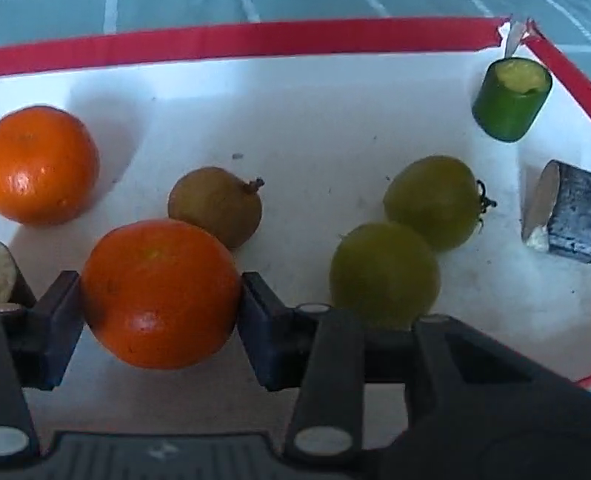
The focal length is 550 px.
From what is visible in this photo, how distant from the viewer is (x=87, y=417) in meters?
0.144

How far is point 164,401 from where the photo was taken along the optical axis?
5.99 inches

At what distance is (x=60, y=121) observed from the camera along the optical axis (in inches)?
6.78

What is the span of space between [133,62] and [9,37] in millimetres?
113

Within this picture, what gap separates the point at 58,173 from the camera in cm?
16.8

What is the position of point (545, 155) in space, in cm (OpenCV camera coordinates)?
(12.7, -3.6, 25.4)

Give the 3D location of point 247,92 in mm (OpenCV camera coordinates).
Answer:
(-22, -69, 253)

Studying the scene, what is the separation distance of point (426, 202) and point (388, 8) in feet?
0.713

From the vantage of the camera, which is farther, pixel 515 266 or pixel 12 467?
pixel 515 266

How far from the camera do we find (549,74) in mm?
241

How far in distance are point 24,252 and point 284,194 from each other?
10.0cm

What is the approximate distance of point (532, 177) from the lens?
24.2 centimetres

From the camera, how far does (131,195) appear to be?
0.202m

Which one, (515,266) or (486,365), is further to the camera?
(515,266)

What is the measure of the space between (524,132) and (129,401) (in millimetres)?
218

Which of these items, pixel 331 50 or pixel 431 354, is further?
pixel 331 50

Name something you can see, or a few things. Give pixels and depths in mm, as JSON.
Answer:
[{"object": "round orange tangerine", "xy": [159, 292], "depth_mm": 127}, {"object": "brown kiwi-like fruit", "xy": [215, 204], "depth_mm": 175}, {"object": "shallow red-rimmed white cardboard tray", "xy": [215, 36], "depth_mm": 237}]

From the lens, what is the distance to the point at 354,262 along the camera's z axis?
0.161 metres
